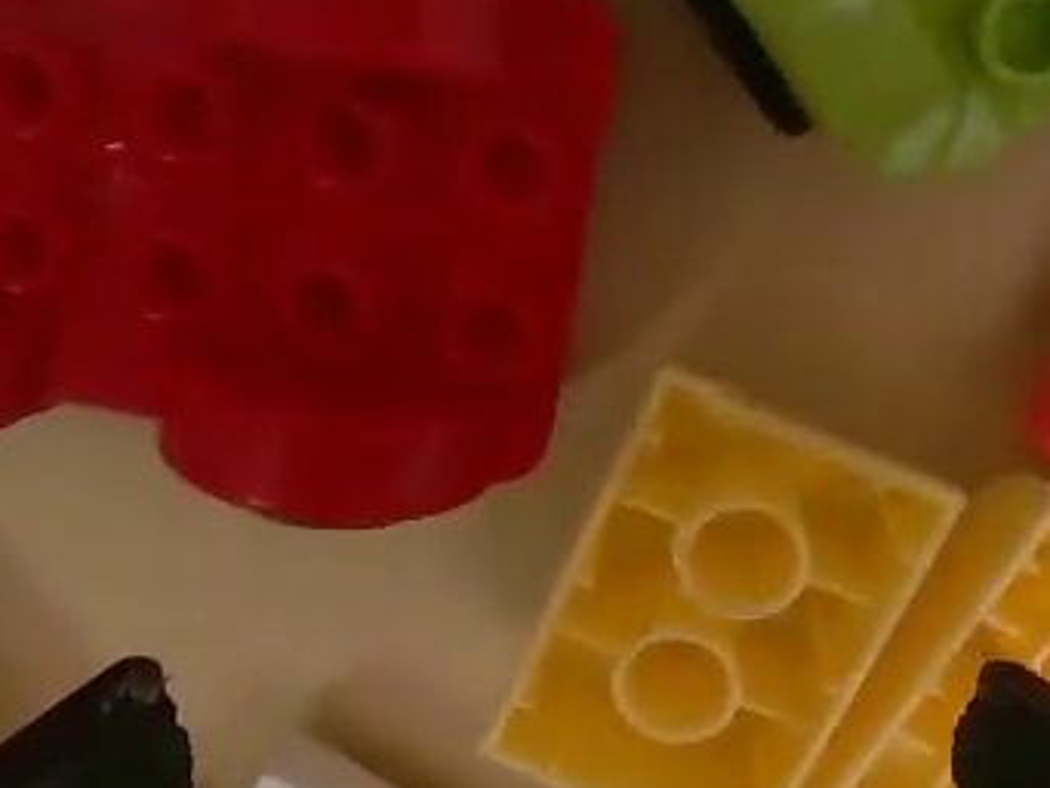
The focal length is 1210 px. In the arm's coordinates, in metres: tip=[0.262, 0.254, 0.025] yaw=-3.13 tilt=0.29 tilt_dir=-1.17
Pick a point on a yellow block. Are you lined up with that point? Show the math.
Yellow block: pixel (749, 561)
Going straight down, the gripper lands at: (598, 566)
Gap right in the picture: about 0.016 m
Gap up in the picture: about 0.002 m
Picture right, in the arm's axes = (cos(yaw), sin(yaw)) = (cos(-3.13), sin(-3.13)) = (-1.000, -0.012)
Picture up, in the arm's axes = (-sin(yaw), cos(yaw)) = (0.012, -1.000)
Move = gap right * picture right + gap up * picture up = 0.016 * (-1.000, -0.012) + 0.002 * (0.012, -1.000) = (-0.016, -0.002) m
Target = tip + move = (0.262, 0.254) + (-0.016, -0.002) = (0.246, 0.252) m
Distance to move = sqrt((-0.016)^2 + (-0.002)^2) = 0.016 m
Lined up (within 0.02 m)? 0.016 < 0.02, so yes
